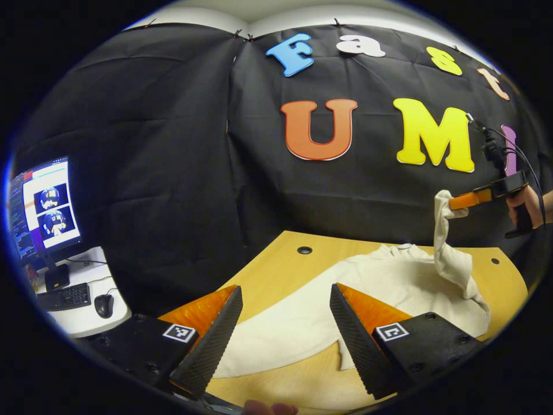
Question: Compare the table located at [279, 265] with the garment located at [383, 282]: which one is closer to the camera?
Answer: garment

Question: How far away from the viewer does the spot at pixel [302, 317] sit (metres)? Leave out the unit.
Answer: 0.302

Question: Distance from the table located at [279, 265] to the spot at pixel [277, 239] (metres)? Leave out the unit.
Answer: 0.178

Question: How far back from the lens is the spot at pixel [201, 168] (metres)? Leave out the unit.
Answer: 0.697

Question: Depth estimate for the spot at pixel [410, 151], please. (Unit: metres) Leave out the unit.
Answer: 0.489

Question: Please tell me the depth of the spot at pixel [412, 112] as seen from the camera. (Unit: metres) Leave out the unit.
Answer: 0.436

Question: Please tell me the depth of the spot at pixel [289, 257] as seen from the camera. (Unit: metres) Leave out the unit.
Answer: 0.546

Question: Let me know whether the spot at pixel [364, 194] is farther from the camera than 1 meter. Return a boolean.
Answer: false

